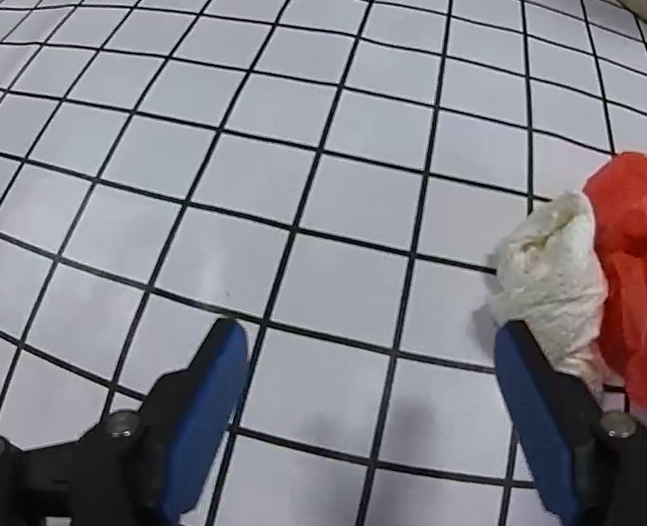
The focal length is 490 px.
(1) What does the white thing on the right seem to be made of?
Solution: It looks like crumpled paper, like a tissue or paper towel.
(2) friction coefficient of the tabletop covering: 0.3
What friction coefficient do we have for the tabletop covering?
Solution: 0.3
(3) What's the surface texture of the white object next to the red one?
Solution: Crumpled and wrinkled
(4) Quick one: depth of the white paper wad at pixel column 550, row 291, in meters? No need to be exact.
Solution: About 0.14 metres.
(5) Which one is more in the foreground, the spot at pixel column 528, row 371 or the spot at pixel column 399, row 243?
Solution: The spot at pixel column 528, row 371.
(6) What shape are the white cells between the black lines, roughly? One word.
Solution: Square
